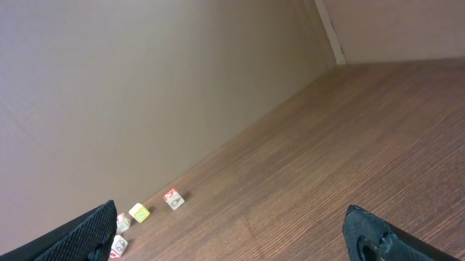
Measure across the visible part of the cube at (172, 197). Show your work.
Actual span ~ 3.7 cm
Opposite edges: (168, 192), (179, 206)
Span in pixels = sqrt((179 - 168)**2 + (206 - 192)**2) = 18 px
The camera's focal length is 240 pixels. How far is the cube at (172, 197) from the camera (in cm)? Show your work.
Depth = focal length * actual span / span in pixels = 240 * 3.7 / 18 = 49.3 cm
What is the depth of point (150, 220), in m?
0.522
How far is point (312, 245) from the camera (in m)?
0.274
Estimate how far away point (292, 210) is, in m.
0.334
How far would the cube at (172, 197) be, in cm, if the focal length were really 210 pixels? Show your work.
Depth = focal length * actual span / span in pixels = 210 * 3.7 / 18 = 43.2 cm
